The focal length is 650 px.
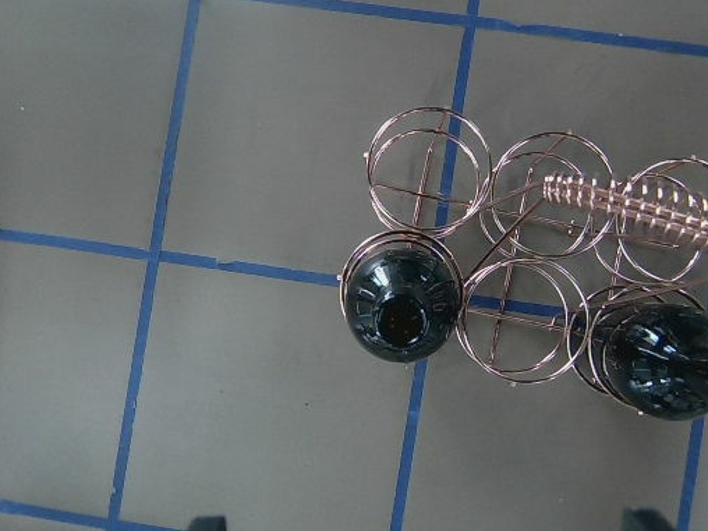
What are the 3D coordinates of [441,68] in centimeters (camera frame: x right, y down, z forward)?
(7.6, -17.0, 56.7)

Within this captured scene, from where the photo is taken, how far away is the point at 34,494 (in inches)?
22.49

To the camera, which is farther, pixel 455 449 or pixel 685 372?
pixel 455 449

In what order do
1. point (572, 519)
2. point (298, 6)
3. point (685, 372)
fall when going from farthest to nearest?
point (298, 6) > point (572, 519) > point (685, 372)

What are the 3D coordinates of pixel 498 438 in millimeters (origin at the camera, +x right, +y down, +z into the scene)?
(123, 148, 546)

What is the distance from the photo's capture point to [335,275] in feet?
1.849

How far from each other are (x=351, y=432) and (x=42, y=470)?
0.275 metres

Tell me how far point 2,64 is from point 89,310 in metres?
0.234

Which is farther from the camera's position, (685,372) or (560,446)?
(560,446)

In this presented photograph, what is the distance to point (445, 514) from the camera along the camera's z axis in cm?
54.6

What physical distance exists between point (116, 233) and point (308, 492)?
28.2cm

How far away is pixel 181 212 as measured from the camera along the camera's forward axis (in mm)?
575

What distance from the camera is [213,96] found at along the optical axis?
1.898ft

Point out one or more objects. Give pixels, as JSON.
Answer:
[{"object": "wine basket", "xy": [650, 201]}]

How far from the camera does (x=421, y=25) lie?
0.569 m

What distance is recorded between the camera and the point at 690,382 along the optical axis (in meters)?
0.341

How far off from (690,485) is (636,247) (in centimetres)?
20.7

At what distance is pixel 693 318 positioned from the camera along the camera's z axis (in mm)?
385
